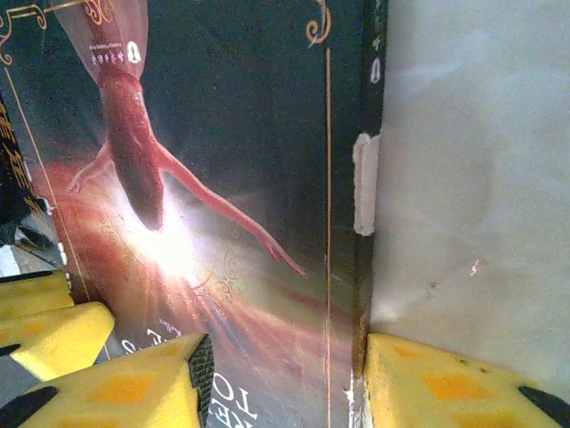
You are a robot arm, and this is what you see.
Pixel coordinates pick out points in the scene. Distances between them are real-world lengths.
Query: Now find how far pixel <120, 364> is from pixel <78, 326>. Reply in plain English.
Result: My estimate is 9.6 cm.
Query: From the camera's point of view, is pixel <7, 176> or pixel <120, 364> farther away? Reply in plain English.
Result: Pixel <7, 176>, it's more distant.
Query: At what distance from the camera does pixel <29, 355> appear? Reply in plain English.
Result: I'd estimate 13.5 cm.
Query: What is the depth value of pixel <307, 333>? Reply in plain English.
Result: Depth: 9.1 cm.
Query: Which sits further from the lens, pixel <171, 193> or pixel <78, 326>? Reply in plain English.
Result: My answer is pixel <78, 326>.
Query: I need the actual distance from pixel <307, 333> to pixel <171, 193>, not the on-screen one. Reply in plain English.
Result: Around 5.5 cm, point to point.
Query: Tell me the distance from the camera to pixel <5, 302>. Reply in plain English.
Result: 16.4 cm, roughly.
